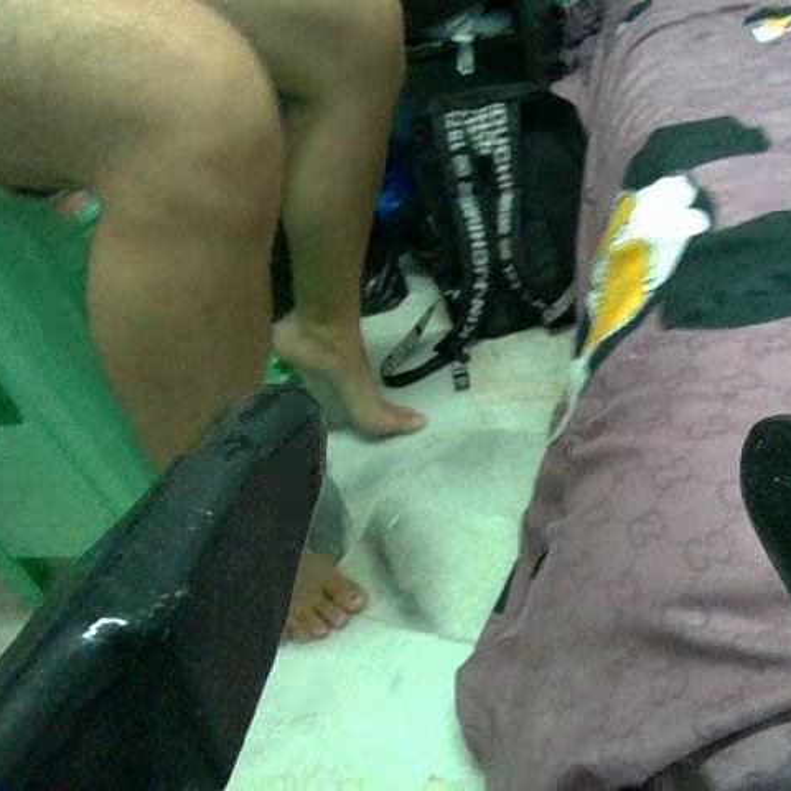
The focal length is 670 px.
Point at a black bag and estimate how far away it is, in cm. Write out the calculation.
Location: (500, 149)
Edge pixels: (477, 340), (514, 86)
Size in pixels = √((514 - 477)² + (340 - 86)²) = 257 px
True size ≈ 37.5 cm
Distance = focal length · true size / size in pixels = 670 · 37.5 / 257 = 97.8 cm
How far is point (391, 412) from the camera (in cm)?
92.3
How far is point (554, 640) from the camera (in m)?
0.238
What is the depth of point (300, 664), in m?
0.710
